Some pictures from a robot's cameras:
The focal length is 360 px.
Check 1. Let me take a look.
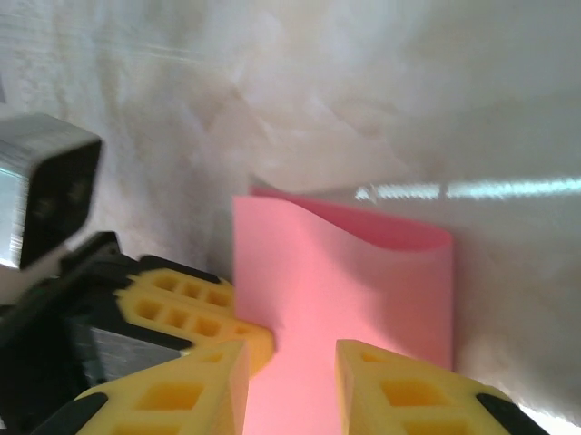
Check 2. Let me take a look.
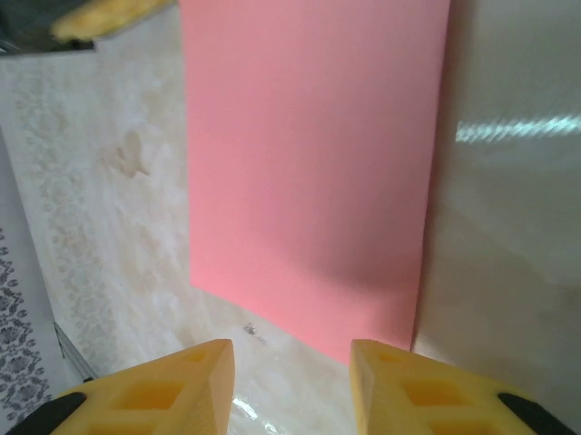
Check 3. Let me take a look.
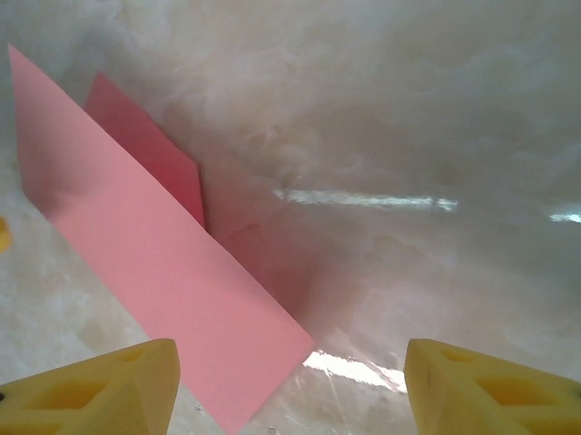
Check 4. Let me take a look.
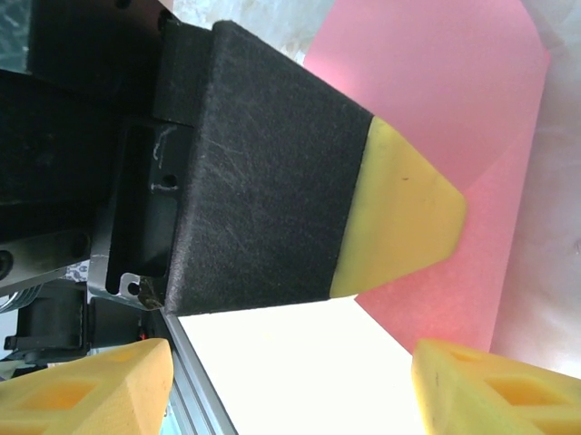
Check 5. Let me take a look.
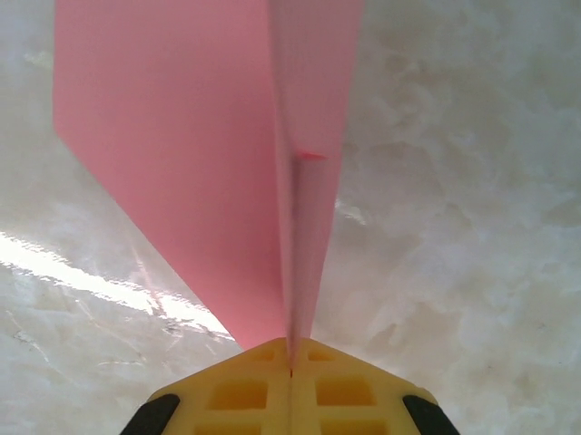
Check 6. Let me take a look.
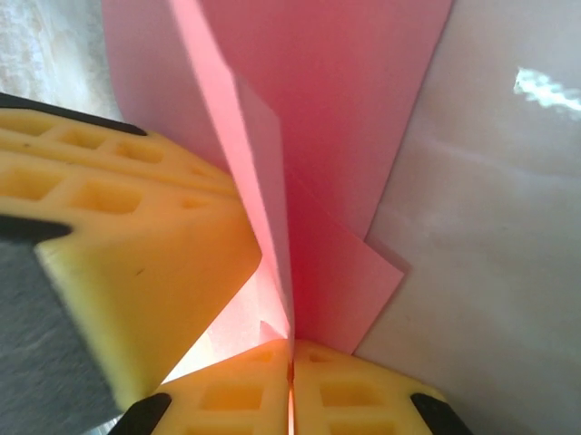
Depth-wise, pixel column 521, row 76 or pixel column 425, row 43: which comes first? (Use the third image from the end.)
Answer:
Looks like pixel column 521, row 76.
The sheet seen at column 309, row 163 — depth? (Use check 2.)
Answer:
Roughly 10.9 centimeters.
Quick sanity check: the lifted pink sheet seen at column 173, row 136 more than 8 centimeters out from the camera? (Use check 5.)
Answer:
yes
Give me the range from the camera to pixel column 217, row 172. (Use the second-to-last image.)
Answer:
Roughly 13.7 centimeters.
